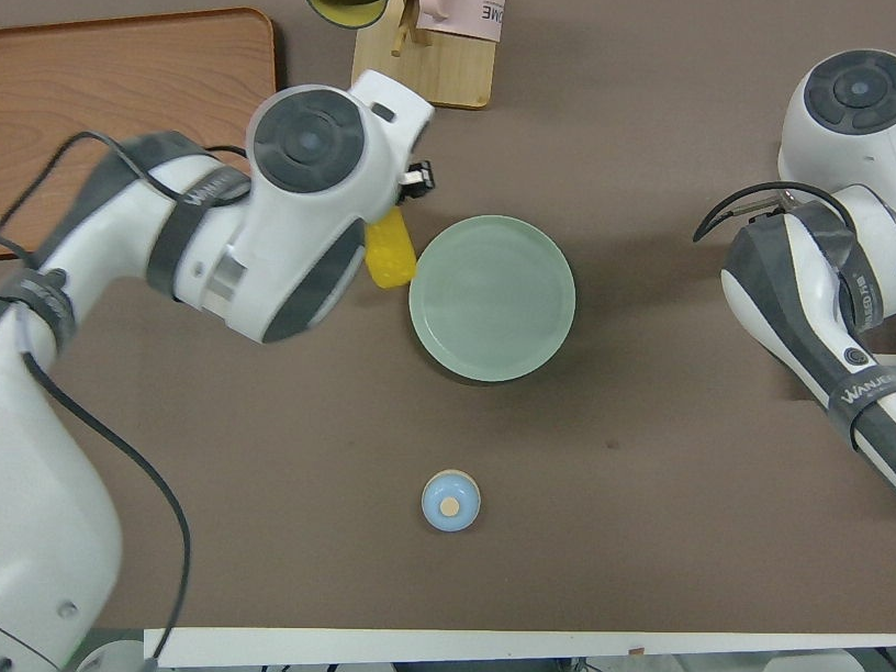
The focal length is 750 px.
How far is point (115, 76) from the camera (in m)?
0.87
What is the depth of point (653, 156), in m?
0.87
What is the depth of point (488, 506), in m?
0.83
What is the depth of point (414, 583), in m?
0.82
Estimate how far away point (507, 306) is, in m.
0.84
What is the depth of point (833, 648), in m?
0.90
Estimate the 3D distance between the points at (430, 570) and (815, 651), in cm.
47.7
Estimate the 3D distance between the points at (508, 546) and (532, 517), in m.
0.04
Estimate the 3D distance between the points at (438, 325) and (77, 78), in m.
0.51
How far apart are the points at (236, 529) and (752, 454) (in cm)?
57.7
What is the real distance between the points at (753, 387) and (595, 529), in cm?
23.8
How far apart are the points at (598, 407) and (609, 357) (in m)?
0.06
